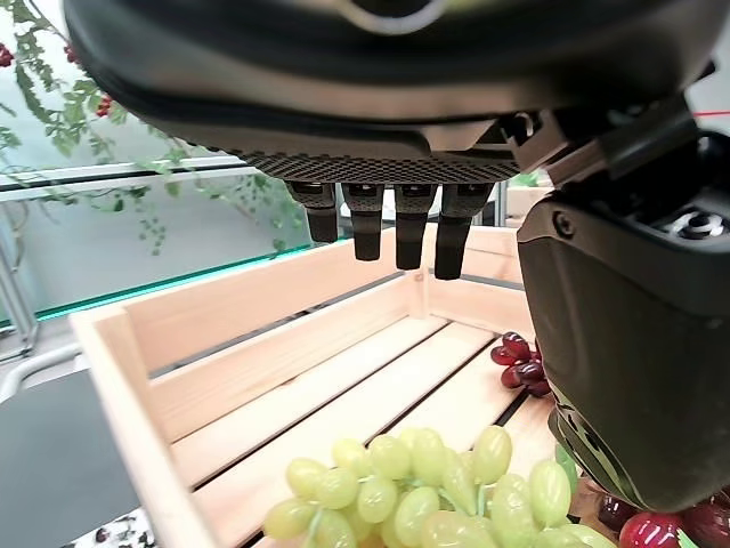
Query: For my depth test, please say which of pixel (250, 478) and pixel (686, 488) is the farther object.
Options: pixel (250, 478) | pixel (686, 488)
Result: pixel (250, 478)
Query: Nearer to camera: pixel (607, 126), or pixel (637, 485)?
Options: pixel (607, 126) | pixel (637, 485)
Result: pixel (607, 126)
Query: How far away does pixel (441, 288) sit from the point where this was shot?
Options: 183 cm | 90 cm | 22 cm | 44 cm
Result: 44 cm
Query: Camera distance of pixel (629, 472)?
Options: 66 cm | 8 cm | 16 cm | 33 cm
Result: 8 cm
Query: does pixel (549, 392) sit further than 40 cm away from the lens
Options: Yes | No
Result: No
